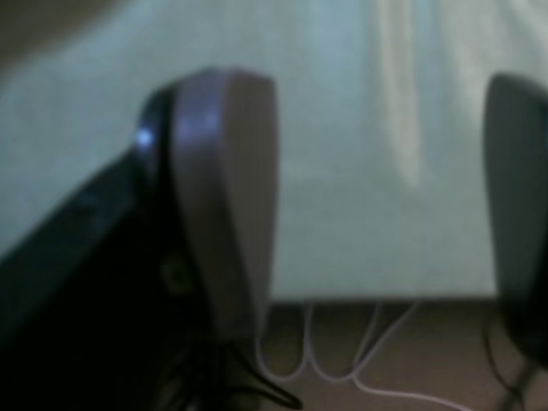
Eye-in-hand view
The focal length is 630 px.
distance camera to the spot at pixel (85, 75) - 22.5 centimeters.
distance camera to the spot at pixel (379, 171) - 21.5 centimeters.
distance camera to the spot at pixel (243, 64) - 22.1 centimeters.
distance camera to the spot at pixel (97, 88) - 22.5 centimeters.
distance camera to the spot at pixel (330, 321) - 93.6 centimeters.
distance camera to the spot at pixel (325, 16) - 21.8 centimeters.
